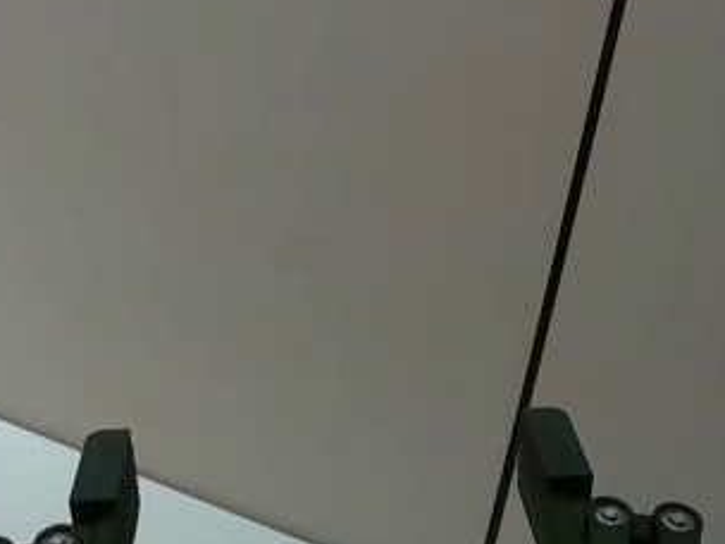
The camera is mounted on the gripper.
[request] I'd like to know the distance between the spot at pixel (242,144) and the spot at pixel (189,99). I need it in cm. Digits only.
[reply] 3.0
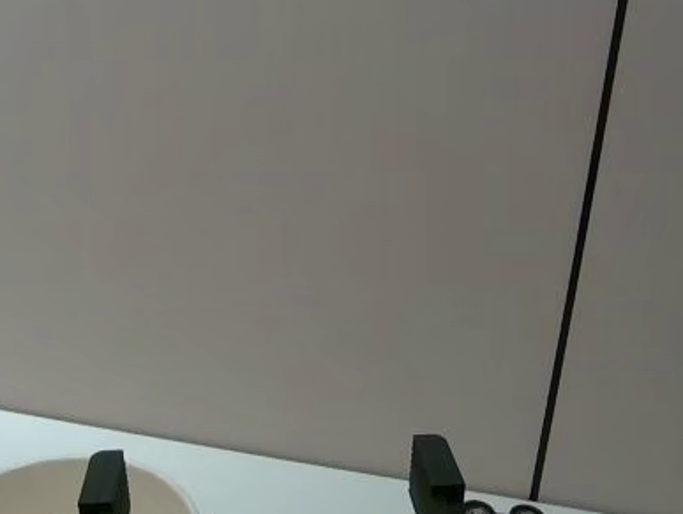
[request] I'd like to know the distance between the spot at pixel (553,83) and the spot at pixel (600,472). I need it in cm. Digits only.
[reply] 22.1
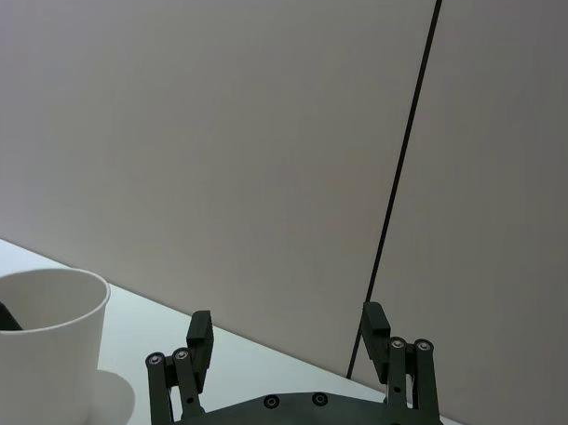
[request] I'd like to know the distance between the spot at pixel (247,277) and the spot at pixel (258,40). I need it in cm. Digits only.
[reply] 25.3
